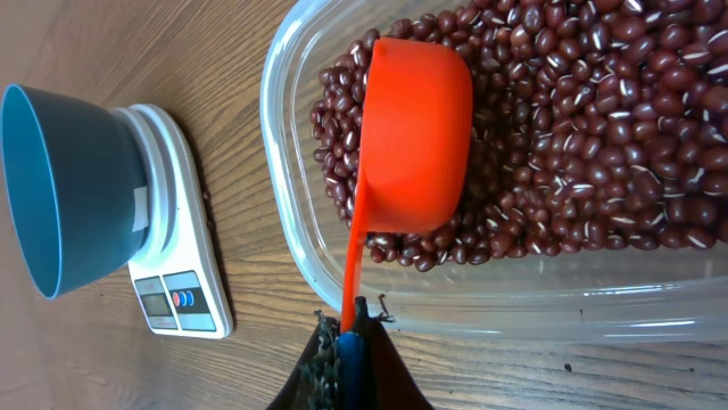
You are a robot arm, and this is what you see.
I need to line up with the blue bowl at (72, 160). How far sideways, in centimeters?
19.3 centimeters left
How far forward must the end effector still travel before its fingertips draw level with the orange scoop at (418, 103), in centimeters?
3.2 centimeters
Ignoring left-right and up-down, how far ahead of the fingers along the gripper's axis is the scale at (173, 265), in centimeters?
20.0 centimeters
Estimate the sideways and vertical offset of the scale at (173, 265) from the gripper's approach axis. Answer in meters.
0.167 meters left, 0.114 meters down
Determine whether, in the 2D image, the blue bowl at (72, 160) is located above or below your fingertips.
above
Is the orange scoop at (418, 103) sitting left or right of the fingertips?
right
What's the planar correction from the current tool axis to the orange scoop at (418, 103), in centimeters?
1.6 centimeters right, 5.4 centimeters up
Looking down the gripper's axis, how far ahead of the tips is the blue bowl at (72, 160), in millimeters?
159 millimeters
